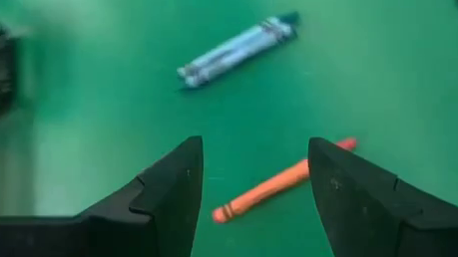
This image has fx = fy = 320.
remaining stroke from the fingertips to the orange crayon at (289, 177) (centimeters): 5.9
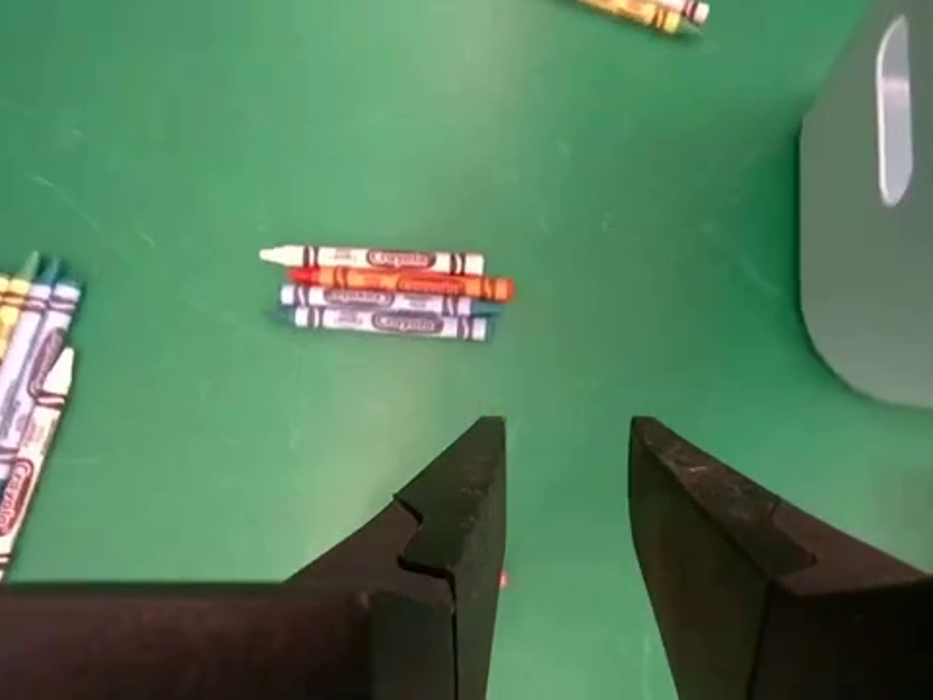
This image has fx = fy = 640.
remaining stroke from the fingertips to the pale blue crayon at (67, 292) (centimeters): 14.9
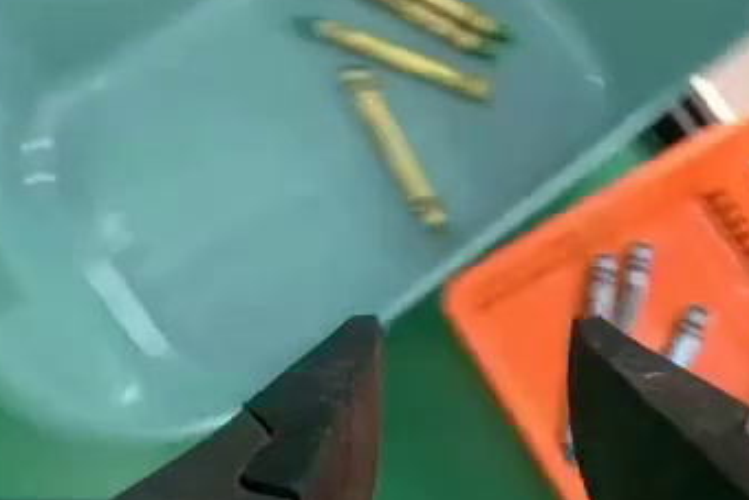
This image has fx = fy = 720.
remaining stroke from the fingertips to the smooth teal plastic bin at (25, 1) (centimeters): 17.1
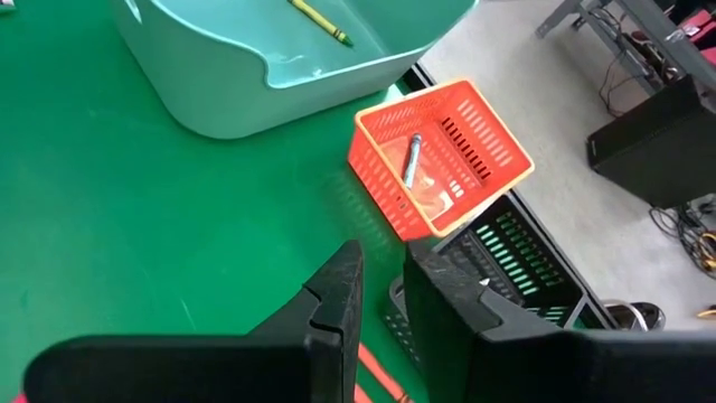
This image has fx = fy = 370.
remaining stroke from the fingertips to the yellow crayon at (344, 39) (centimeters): 32.3
